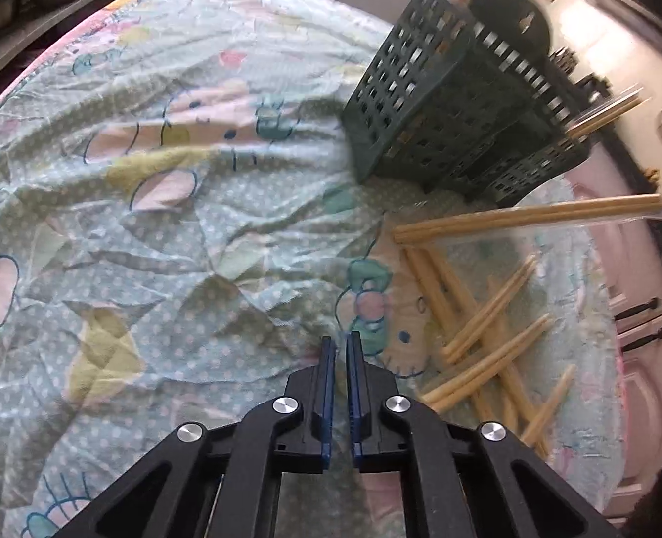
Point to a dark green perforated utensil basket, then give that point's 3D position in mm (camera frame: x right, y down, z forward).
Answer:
[455,122], at (70, -83, 147)

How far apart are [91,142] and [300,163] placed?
123 millimetres

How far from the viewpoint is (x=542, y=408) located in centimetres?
16.2

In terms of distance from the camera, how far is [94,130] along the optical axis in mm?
117

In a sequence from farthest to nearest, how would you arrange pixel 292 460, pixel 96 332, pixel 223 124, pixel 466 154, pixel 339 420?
pixel 466 154
pixel 223 124
pixel 339 420
pixel 96 332
pixel 292 460

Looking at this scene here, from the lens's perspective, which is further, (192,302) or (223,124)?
(223,124)

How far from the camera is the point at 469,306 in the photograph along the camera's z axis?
166mm

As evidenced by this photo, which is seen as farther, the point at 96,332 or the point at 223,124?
the point at 223,124

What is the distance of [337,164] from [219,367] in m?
0.13

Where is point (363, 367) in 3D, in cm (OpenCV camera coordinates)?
(1.1, 3.2, 9.5)

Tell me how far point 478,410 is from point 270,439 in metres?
0.14

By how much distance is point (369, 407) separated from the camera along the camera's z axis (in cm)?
7.7

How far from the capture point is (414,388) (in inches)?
5.42

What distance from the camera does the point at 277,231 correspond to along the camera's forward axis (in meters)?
0.14

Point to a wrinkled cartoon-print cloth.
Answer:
(139,206)

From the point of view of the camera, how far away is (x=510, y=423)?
0.494 feet

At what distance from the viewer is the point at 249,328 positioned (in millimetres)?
117

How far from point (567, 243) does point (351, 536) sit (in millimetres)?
412

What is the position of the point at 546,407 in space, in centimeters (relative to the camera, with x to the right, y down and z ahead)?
(15.3, 9.8, 16.0)
